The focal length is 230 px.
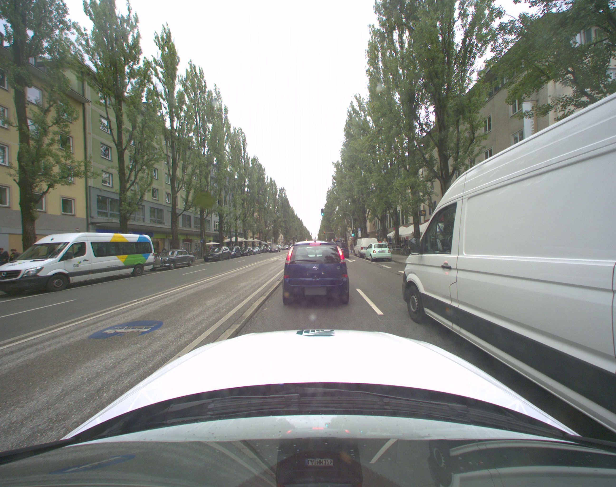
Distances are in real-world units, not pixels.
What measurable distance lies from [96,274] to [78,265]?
101 centimetres

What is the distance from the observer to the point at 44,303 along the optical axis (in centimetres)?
723

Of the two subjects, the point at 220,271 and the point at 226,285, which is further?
the point at 220,271

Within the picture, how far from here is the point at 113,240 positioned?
495 inches

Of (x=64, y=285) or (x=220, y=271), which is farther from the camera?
(x=220, y=271)

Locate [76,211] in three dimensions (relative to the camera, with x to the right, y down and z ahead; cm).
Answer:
(-2203, -284, 2153)

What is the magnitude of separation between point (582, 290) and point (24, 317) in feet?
32.1

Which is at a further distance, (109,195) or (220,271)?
(109,195)

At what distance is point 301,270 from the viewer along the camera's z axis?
5.44 metres

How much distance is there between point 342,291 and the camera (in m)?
5.53

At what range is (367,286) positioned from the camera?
7944mm

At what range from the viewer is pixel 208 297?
6.26 metres

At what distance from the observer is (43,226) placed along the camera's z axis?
18906mm

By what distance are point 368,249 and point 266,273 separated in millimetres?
11000

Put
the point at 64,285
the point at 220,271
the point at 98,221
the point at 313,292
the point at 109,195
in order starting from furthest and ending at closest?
the point at 109,195
the point at 98,221
the point at 220,271
the point at 64,285
the point at 313,292

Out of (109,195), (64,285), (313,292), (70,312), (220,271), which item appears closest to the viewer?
(313,292)

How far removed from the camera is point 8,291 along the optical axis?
29.3 ft

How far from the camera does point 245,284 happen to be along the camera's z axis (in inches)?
329

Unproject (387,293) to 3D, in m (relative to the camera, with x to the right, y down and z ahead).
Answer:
(2.26, 1.50, 6.88)

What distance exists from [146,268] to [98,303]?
8.95 m

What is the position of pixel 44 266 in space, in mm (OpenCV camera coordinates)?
(-10775, 951, 9272)

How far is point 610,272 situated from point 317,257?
4761 millimetres

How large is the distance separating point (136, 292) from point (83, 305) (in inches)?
70.2
